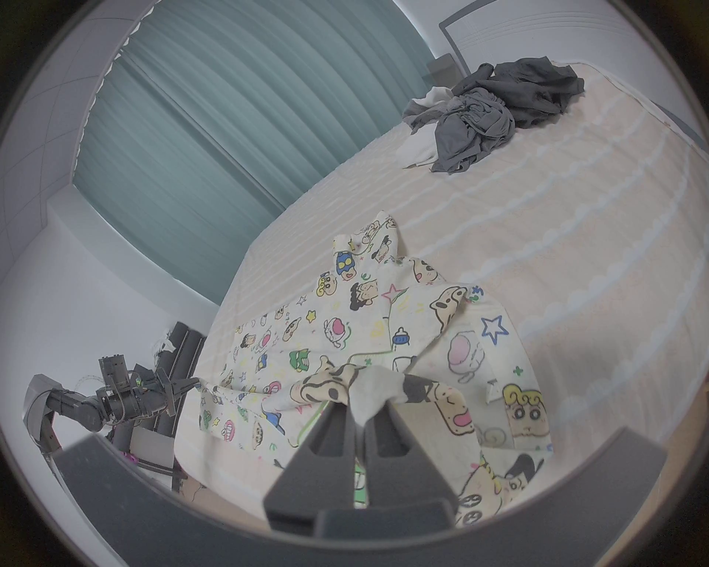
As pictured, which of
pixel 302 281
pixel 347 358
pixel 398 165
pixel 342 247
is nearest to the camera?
pixel 347 358

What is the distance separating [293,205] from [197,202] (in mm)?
1037

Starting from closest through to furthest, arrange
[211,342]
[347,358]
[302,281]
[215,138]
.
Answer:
[347,358], [302,281], [211,342], [215,138]

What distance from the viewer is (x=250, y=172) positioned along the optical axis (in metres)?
1.263

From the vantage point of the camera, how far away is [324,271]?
15.95 inches

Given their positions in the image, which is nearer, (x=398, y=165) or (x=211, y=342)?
(x=398, y=165)

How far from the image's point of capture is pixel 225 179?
4.129 ft

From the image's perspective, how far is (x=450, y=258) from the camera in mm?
226

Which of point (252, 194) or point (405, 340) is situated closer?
point (405, 340)

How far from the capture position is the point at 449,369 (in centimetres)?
15.5

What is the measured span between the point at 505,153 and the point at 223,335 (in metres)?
0.967

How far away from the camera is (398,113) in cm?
109.9

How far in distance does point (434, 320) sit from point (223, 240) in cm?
206.8

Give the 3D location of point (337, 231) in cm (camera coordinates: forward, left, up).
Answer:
(48.7, 4.3, 13.6)

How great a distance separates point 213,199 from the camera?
4.443 feet

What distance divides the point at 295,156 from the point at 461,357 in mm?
1583

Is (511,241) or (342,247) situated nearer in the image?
(511,241)

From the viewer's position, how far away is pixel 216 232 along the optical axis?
5.169 ft

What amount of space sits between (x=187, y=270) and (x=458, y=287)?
2.604 m

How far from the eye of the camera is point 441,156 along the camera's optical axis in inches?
12.56

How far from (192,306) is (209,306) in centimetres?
23.1

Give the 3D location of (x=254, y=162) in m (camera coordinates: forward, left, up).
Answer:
(1.215, 0.761, 0.933)

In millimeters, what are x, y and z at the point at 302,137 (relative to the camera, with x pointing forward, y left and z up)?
(1152, 373, 1063)
